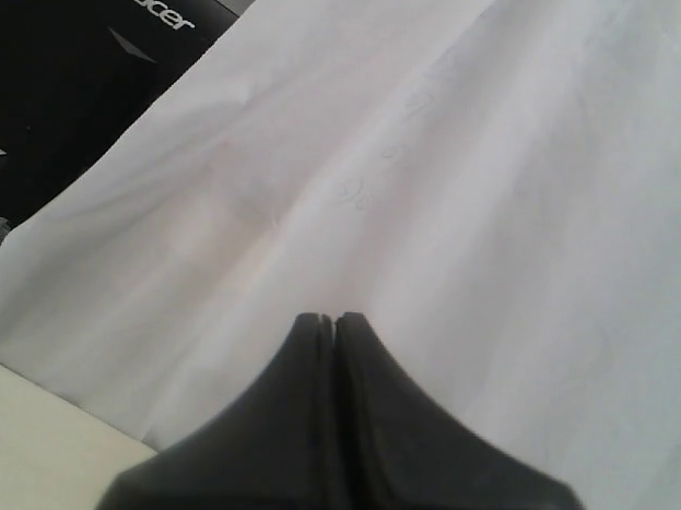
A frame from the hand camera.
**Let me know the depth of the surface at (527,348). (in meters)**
Roughly 0.753 meters from the viewpoint.

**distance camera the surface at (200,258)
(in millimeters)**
It's 640 millimeters away.

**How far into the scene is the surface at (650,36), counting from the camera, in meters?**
Somewhere near 0.654 meters.

